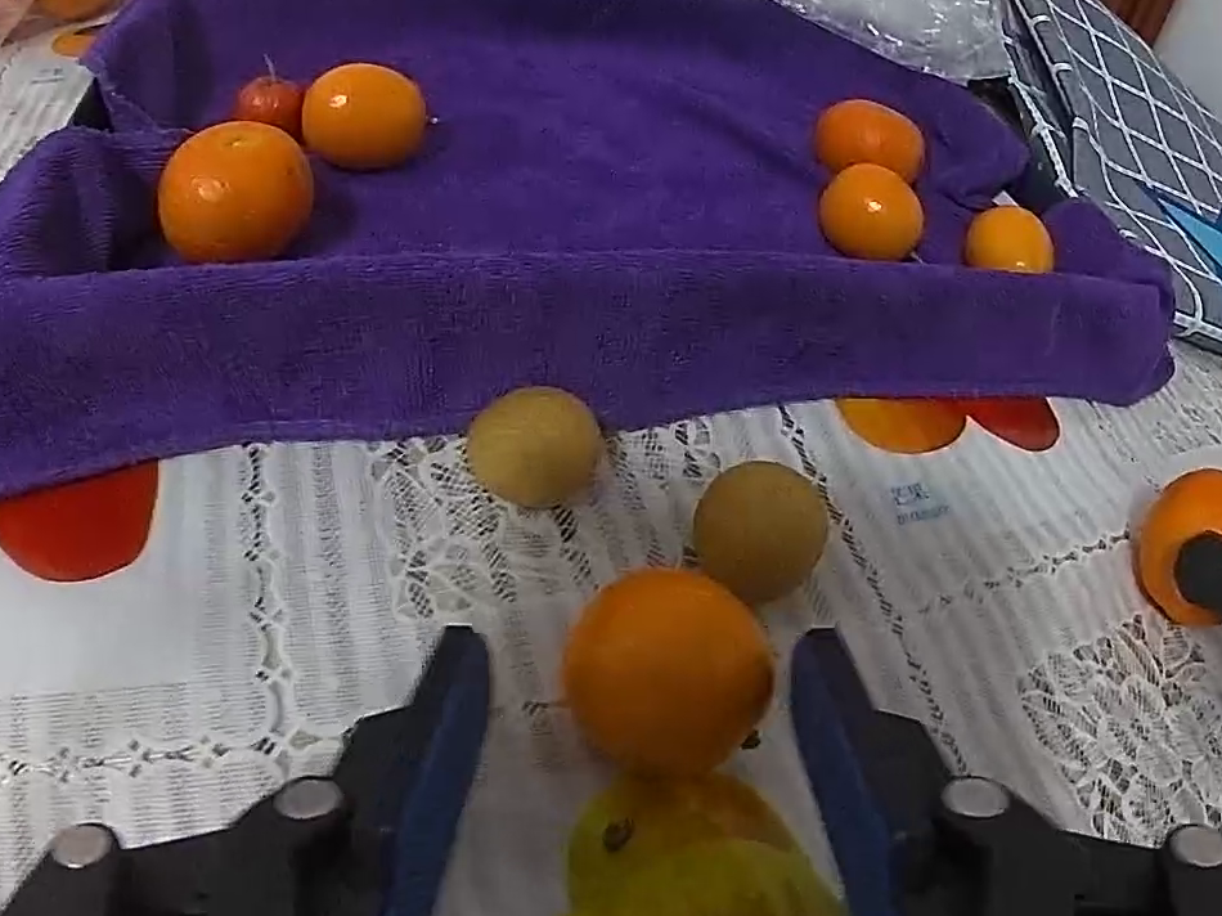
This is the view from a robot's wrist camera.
Query: Would it be wrong to say the oval orange fruit at (1205, 502) is in the left half of the picture?
Result: yes
Query: If you average the pixel positions of the smaller orange at (870, 211) and the smooth round orange fruit at (669, 664), is the result to the right or left of the smooth round orange fruit at (669, 664)?
Result: right
Query: Is the claim 'the smaller orange at (870, 211) is nearer the camera than the smooth round orange fruit at (669, 664)' false?
Result: yes
Query: If one sentence says the smaller orange at (870, 211) is not left of centre and another says the smaller orange at (870, 211) is not right of centre, which sentence is wrong, the second or the first?
Result: the second
Query: Suppose the oval orange fruit at (1205, 502) were placed in the smooth round orange fruit at (669, 664)'s spot. Would it appear larger in the camera image than it does now?
Result: yes
Query: Pushing the oval orange fruit at (1205, 502) leftward: does that bring it nearer the image centre?
Result: yes
